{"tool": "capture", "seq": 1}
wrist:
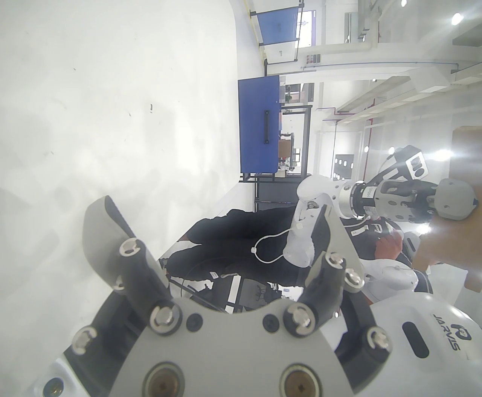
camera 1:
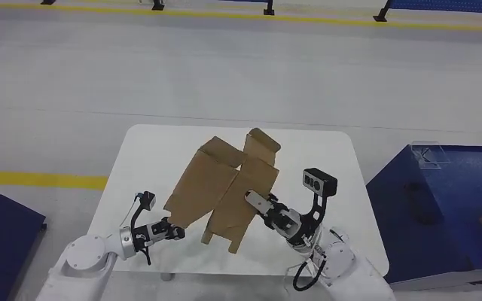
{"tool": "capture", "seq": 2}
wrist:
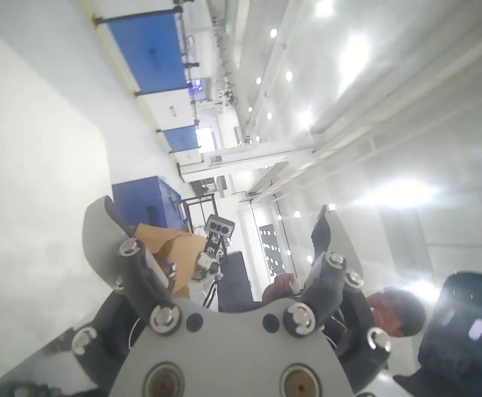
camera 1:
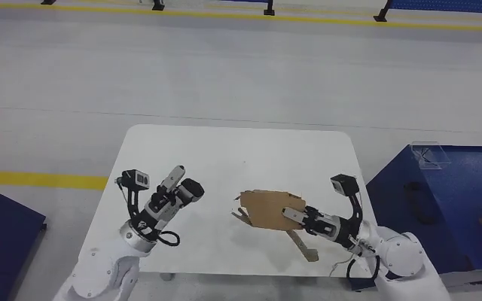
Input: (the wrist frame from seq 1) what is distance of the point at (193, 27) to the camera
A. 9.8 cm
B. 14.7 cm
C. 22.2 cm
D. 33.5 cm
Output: D. 33.5 cm
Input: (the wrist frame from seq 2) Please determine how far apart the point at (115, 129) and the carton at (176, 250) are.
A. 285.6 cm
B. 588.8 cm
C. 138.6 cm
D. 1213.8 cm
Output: A. 285.6 cm
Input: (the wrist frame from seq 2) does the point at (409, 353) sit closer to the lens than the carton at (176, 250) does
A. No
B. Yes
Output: A. No
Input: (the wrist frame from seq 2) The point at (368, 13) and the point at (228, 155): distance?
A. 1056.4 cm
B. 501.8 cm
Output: B. 501.8 cm
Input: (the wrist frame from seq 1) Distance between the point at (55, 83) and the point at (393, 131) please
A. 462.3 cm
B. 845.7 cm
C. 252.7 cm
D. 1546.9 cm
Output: B. 845.7 cm
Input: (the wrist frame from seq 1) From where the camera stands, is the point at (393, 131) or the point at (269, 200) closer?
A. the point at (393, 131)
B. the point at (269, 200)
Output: B. the point at (269, 200)
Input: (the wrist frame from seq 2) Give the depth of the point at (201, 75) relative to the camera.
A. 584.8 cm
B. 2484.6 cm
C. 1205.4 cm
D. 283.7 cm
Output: A. 584.8 cm
